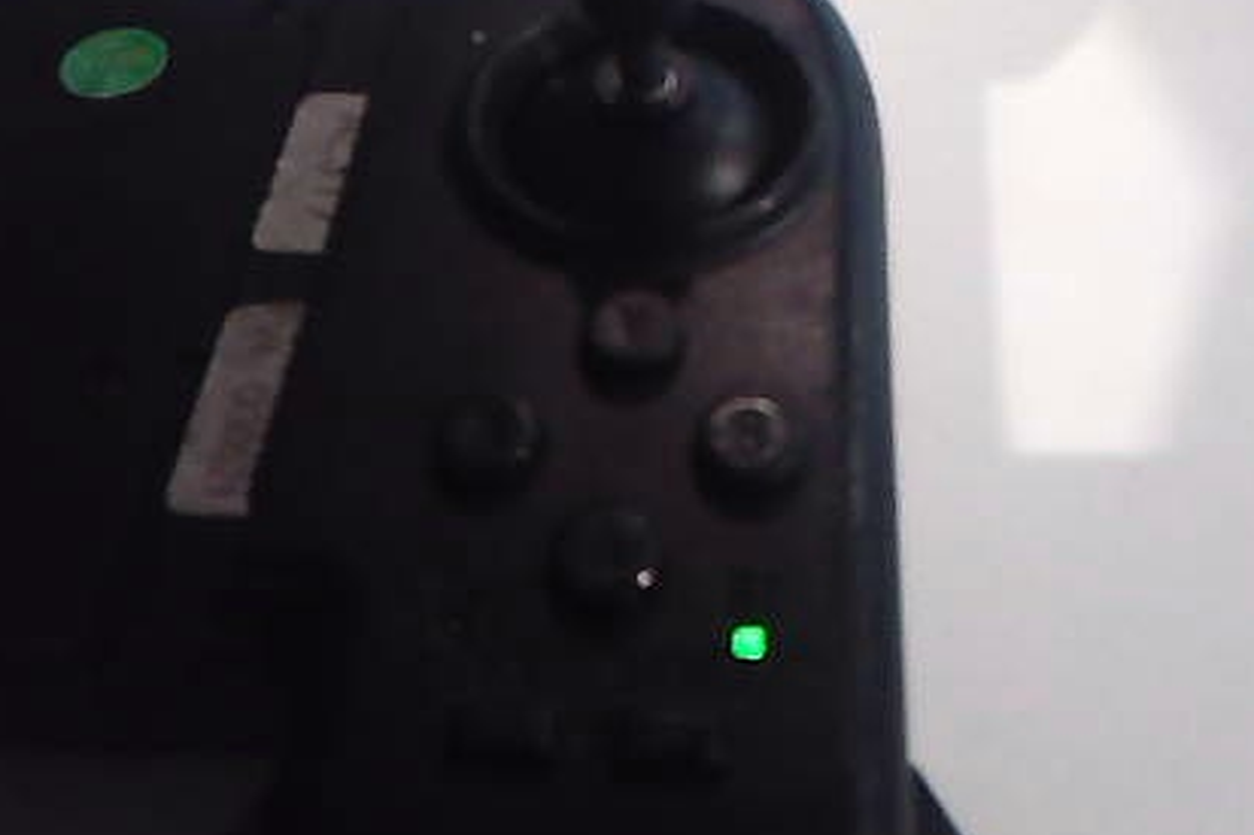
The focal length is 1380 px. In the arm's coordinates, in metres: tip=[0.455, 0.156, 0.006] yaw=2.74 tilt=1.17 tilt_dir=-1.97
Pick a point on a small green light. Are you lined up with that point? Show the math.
Small green light: pixel (748, 648)
Going straight down, the gripper lands at: (599, 781)
Offset right in the picture: about 0.010 m
Offset up in the picture: about 0.002 m
Picture right, in the arm's axes = (cos(yaw), sin(yaw)) = (cos(2.74), sin(2.74)) = (-0.920, 0.391)
Picture up, in the arm's axes = (-sin(yaw), cos(yaw)) = (-0.391, -0.920)
Move = offset right * picture right + offset up * picture up = 0.010 * (-0.920, 0.391) + 0.002 * (-0.391, -0.920) = (-0.010, 0.002) m
Target = tip + move = (0.455, 0.156) + (-0.010, 0.002) = (0.445, 0.158) m
Distance to move = sqrt((-0.010)^2 + 0.002^2) = 0.010 m
Lined up (within 0.02 m)? 0.010 < 0.02, so yes
